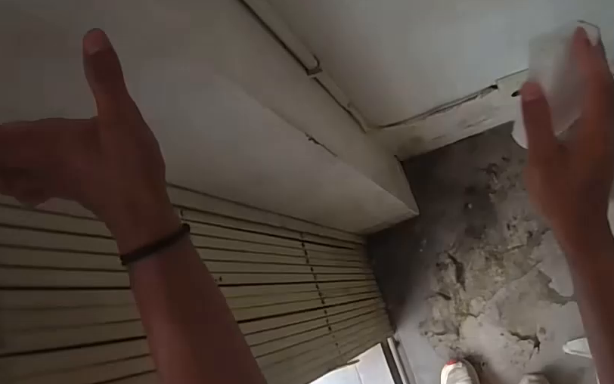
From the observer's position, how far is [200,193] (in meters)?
0.70

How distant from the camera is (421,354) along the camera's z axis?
1.33 m

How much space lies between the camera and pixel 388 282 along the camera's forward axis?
1400 millimetres

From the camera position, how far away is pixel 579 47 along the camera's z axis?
0.28 metres

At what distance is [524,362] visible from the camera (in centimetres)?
120.4

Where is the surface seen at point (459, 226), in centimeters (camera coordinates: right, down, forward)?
(46.3, 10.5, 137.3)

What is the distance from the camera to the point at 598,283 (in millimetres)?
298

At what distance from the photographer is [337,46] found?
0.73 meters

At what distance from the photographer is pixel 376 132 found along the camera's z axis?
45.42 inches

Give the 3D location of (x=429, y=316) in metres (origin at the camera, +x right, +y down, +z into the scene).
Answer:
(0.364, 0.379, 1.349)

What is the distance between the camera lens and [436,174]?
1.43m

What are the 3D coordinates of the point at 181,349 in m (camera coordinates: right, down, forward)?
(-0.089, 0.102, 0.296)
